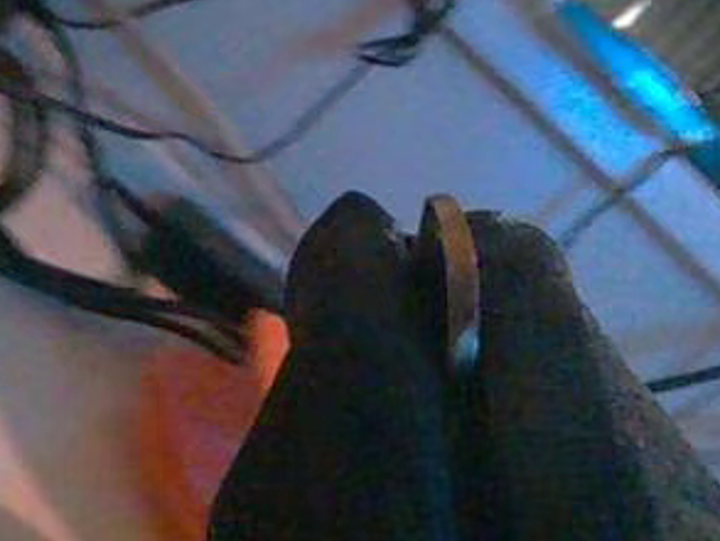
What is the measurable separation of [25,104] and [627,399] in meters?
0.36

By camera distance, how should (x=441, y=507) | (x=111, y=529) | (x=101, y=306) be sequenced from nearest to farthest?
(x=441, y=507)
(x=111, y=529)
(x=101, y=306)

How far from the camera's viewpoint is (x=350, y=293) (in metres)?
0.08

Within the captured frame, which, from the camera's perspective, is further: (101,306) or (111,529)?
(101,306)

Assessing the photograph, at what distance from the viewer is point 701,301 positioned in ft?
1.87

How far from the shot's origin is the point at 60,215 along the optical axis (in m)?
0.48

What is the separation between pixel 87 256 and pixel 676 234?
319mm

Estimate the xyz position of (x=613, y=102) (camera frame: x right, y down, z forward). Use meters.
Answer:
(0.137, -0.091, 0.540)

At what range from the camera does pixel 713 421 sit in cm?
58.7

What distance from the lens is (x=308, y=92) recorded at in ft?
1.82

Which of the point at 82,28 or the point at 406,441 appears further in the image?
the point at 82,28

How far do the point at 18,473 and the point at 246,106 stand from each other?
0.29 meters

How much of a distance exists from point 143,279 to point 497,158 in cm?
20.5

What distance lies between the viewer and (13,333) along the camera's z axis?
38.1 cm

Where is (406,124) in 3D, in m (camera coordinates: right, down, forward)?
(0.026, -0.081, 0.557)

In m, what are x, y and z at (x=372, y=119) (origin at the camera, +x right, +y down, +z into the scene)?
(0.007, -0.084, 0.556)

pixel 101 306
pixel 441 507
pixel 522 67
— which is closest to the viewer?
pixel 441 507

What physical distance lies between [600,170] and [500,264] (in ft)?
1.60

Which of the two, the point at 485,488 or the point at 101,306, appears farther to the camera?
the point at 101,306

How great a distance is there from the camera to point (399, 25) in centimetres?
54.5

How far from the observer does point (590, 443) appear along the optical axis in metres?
0.07

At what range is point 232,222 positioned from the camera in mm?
569

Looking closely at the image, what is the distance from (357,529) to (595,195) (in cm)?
51.9
